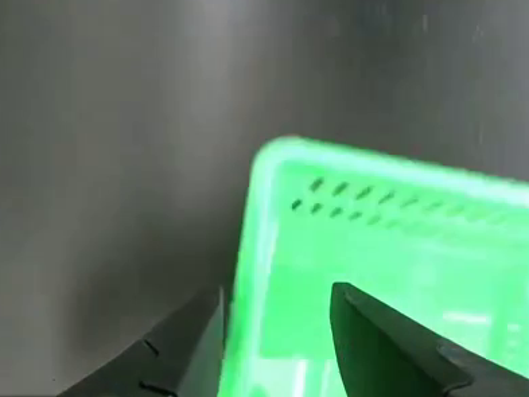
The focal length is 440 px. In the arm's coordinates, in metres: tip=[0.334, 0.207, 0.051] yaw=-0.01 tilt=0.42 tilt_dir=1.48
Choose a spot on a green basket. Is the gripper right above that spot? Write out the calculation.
Green basket: pixel (528, 268)
Where the gripper would land: (270, 296)
Error right in the picture: about 0.103 m
Error up in the picture: about 0.010 m
Picture right, in the arm's axes = (cos(yaw), sin(yaw)) = (cos(-0.01), sin(-0.01)) = (1.000, -0.010)
Picture up, in the arm's axes = (-sin(yaw), cos(yaw)) = (0.010, 1.000)
Move = error right * picture right + error up * picture up = 0.103 * (1.000, -0.010) + 0.010 * (0.010, 1.000) = (0.103, 0.009) m
New position = tip + move = (0.334, 0.207) + (0.103, 0.009) = (0.437, 0.216) m
Length of the move = sqrt(0.103^2 + 0.009^2) = 0.103 m
Lined up (within 0.02 m)? 0.103 >= 0.02, so no
